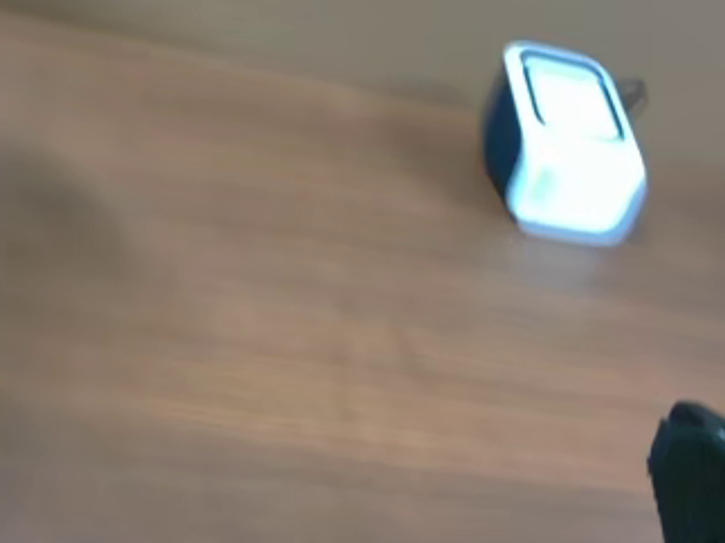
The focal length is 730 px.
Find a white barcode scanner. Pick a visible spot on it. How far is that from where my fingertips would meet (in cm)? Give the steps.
Where the fingertips would meet: pixel (288, 444), depth ~ 9.5 cm
White barcode scanner: pixel (560, 146), depth ~ 48.7 cm
Forward = object depth - fingertip depth = 48.7 - 9.5 = 39.2 cm
Right of the fingertips ~ 17.7 cm
Down from the fingertips ~ -6.0 cm
Distance = sqrt(forward**2 + right**2 + down**2) = sqrt(39.2**2 + 17.7**2 + (-6.0)**2) = 43.4 cm
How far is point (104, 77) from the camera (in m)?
0.543
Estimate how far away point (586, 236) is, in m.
0.516
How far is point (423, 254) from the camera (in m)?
0.448
